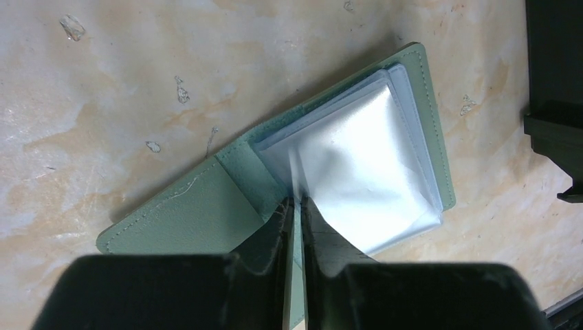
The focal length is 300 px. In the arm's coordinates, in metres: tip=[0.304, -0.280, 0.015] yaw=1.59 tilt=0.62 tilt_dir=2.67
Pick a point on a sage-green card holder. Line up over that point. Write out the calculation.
Sage-green card holder: at (207, 212)
Spot straight below the gripper: (293, 199)
Error right in the picture ≈ -0.043 m
Error up in the picture ≈ 0.005 m (measured parallel to the ground, though from here the point appears below the landing spot)
Picture right, in the arm's axes = (cos(yaw), sin(yaw)) = (cos(1.59), sin(1.59)) = (-0.019, 1.000)
Picture up, in the arm's axes = (-sin(yaw), cos(yaw)) = (-1.000, -0.019)
Move = error right · picture right + error up · picture up = -0.043 · (-0.019, 1.000) + 0.005 · (-1.000, -0.019) = (-0.004, -0.043) m
Target = tip + move = (0.304, -0.280) + (-0.004, -0.043) = (0.300, -0.323) m
Length of the move = √((-0.004)² + (-0.043)²) = 0.043 m
Already lined up (within 0.02 m)? 0.043 ≥ 0.02, so no
